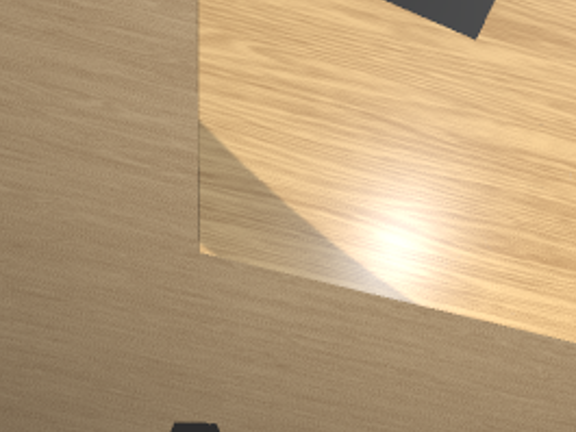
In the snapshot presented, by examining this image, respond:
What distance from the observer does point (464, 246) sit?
0.507 metres

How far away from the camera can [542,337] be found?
5.208ft

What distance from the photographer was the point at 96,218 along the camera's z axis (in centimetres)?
172.2

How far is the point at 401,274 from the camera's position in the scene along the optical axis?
0.545 m
